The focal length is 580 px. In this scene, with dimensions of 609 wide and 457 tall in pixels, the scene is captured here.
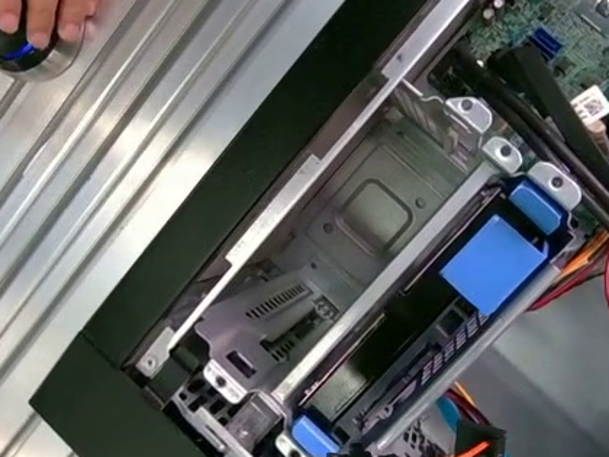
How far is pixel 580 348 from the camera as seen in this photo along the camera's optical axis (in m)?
0.322

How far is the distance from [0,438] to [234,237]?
0.348 meters

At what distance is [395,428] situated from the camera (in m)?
0.198

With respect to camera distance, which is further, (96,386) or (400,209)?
(400,209)

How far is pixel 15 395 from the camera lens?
0.420 m

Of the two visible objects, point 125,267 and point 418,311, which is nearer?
point 418,311

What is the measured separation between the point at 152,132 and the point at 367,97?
0.785ft

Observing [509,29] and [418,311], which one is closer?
[418,311]

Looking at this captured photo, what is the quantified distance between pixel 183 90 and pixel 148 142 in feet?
0.136

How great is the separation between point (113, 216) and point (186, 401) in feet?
0.731

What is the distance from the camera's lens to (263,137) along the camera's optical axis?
0.583 ft

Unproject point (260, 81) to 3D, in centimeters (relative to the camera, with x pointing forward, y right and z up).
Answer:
(36.2, -2.7, 9.2)

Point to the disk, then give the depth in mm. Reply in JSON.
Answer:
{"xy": [492, 264], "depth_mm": 178}

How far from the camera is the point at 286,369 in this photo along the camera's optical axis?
0.228m

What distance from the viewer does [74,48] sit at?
1.284 ft

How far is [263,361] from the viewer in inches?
9.00

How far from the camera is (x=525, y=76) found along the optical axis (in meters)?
0.247

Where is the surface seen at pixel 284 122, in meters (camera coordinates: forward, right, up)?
(0.176, -0.006, 0.032)
